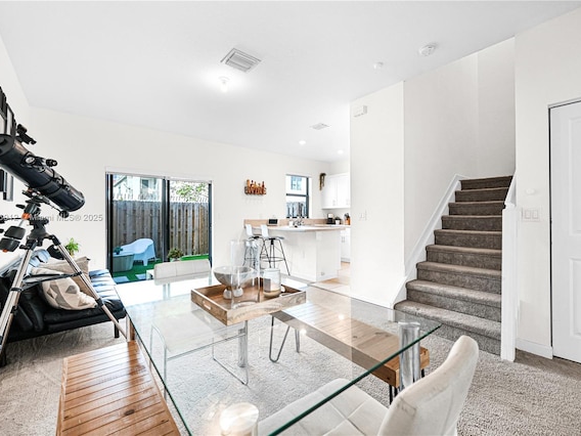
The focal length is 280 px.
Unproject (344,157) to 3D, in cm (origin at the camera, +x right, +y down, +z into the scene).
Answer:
(131, -147, 683)

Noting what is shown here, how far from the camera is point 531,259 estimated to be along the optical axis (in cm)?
232

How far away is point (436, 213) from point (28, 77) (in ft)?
15.9

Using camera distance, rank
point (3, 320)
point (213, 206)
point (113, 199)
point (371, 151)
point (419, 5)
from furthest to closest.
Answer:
point (213, 206) → point (113, 199) → point (371, 151) → point (419, 5) → point (3, 320)

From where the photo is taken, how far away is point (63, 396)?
122 centimetres

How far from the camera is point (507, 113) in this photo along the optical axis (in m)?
4.25

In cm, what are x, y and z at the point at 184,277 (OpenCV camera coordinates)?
(-94, 53, 256)

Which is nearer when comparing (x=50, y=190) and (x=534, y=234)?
(x=50, y=190)

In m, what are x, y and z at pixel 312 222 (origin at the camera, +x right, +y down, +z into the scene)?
(0.57, 0.11, 7.22)

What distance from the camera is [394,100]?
3.26 metres

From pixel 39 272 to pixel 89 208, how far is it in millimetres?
2172

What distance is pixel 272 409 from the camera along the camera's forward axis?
115cm

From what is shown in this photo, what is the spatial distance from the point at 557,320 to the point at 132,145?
5.53 metres

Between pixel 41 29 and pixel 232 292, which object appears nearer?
pixel 232 292

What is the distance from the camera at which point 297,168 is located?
22.4ft

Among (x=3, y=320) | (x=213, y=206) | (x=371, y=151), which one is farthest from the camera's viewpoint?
(x=213, y=206)

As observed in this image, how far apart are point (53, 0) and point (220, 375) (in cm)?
267

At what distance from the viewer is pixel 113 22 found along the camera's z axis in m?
2.22

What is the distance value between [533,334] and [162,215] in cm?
517

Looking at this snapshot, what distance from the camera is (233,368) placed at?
5.34 ft

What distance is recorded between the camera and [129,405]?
1.17m

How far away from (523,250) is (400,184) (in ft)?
4.26

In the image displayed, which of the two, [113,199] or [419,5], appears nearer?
[419,5]
